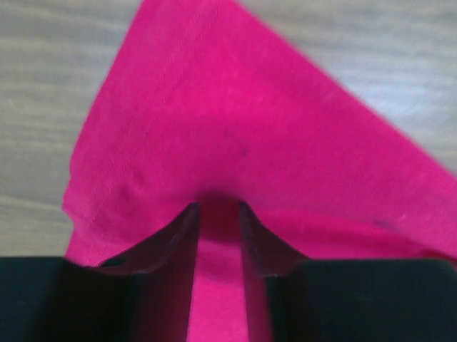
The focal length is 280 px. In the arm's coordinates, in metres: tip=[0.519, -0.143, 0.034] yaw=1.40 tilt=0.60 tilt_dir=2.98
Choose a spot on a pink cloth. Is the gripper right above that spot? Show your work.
Pink cloth: at (211, 114)
Spot straight below the gripper: (218, 205)
Offset right in the image ≈ -0.002 m
Offset up in the image ≈ 0.049 m
Image right, in the arm's axes = (cos(yaw), sin(yaw)) = (cos(1.40), sin(1.40)) = (0.170, 0.985)
Image up, in the arm's axes = (-sin(yaw), cos(yaw)) = (-0.985, 0.170)
Move = offset right · image right + offset up · image up = -0.002 · (0.170, 0.985) + 0.049 · (-0.985, 0.170) = (-0.049, 0.006) m
Goal = tip + move = (0.519, -0.143) + (-0.049, 0.006) = (0.470, -0.137) m
Distance to move = √((-0.049)² + 0.006²) = 0.049 m
Lined up (within 0.02 m)? 0.049 ≥ 0.02, so no
